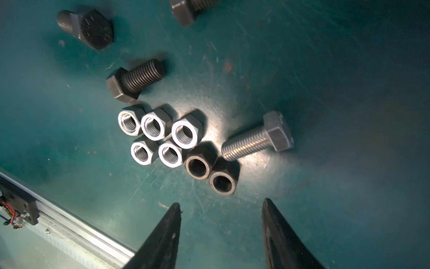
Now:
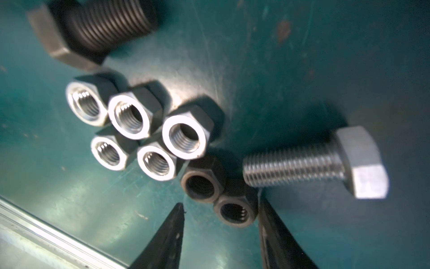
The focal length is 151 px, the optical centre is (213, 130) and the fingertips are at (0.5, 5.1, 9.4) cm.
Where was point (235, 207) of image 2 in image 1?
[222, 179]
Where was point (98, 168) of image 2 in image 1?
[133, 170]
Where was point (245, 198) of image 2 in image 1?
[226, 171]
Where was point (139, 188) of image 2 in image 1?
[161, 181]
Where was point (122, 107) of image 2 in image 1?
[148, 121]
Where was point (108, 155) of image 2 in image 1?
[140, 155]
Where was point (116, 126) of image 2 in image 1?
[145, 134]
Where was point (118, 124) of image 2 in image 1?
[146, 132]
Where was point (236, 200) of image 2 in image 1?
[221, 173]
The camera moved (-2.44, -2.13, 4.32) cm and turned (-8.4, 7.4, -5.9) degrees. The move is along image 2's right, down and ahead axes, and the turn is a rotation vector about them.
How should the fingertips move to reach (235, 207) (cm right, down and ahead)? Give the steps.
Same point in image 1: (222, 179)
Lens distortion: small
Without the rotation = (222, 179) rotated by (8.4, -7.4, 5.9) degrees = (199, 155)
Disparity in y = 155 - 207 = -52 px
Pixels from centre = 155 - 130 = 25 px
Depth = (focal length * move down - pixels from centre * move ahead) / disparity = (151 * (-2.13) - 25 * 4.32) / (-52) = (-321.63 - 108) / (-52) = -429.63 / (-52) = 8.3 cm
Right of the camera ~ 1.2 cm
Down from the camera ~ 3.9 cm
Offset = (right, down, depth) - fingertips = (1.2, 3.9, 8.3) - (0.5, 5.1, 9.4) = (0.7, -1.2, -1.1) cm
Between the fingers? maybe
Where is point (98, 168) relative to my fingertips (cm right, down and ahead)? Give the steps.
Same point in image 1: (133, 170)
Lens distortion: small
Without the rotation = (133, 170) rotated by (8.4, -7.4, 5.9) degrees = (106, 139)
Disparity in y = 139 - 168 = -29 px
Pixels from centre = 139 - 130 = 9 px
Depth = (focal length * move down - pixels from centre * move ahead) / disparity = (151 * (-2.13) - 9 * 4.32) / (-29) = (-321.63 - 38.88) / (-29) = -360.51 / (-29) = 12.4 cm
Right of the camera = (x - centre x) * depth / focal length = (98 - 213) * 12.4 / 151 = -9.4 cm
Down from the camera = (y - centre y) * depth / focal length = (168 - 130) * 12.4 / 151 = 3.1 cm
Offset = (right, down, depth) - fingertips = (-9.4, 3.1, 12.4) - (0.5, 5.1, 9.4) = (-9.9, -2.0, 3.0) cm
Between the fingers? no
